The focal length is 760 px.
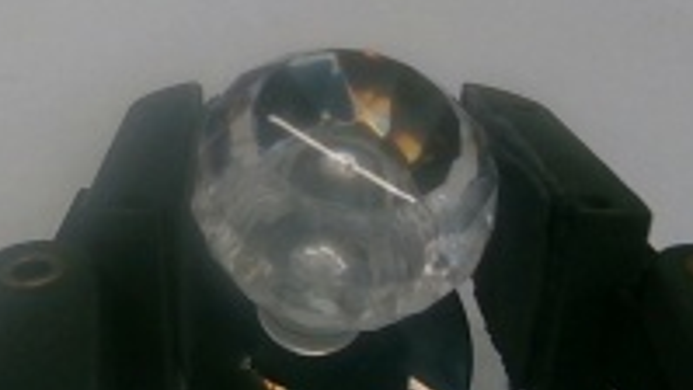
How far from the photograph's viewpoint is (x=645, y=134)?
19.7cm

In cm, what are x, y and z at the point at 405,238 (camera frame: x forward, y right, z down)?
(7.9, 0.6, 0.4)

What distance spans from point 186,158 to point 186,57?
0.12m

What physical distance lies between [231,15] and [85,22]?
0.04 metres

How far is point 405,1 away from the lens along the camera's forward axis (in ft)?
0.71

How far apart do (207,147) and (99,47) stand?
0.12m

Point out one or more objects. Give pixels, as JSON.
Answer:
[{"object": "clear faceted knob", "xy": [343, 179]}]

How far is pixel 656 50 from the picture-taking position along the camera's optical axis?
0.711 ft

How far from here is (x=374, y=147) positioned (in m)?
0.08

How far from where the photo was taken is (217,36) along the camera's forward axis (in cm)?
19.9

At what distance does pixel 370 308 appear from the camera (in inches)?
3.08

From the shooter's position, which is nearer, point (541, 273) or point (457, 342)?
point (541, 273)

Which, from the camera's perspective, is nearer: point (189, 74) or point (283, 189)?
point (283, 189)

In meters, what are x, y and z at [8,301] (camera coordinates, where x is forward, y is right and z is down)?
(0.065, -0.030, 0.009)

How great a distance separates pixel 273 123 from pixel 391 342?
0.04 metres

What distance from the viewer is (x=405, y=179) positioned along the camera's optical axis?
0.08 metres

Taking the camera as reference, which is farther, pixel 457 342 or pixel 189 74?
pixel 189 74

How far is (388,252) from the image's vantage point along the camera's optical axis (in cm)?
7.8
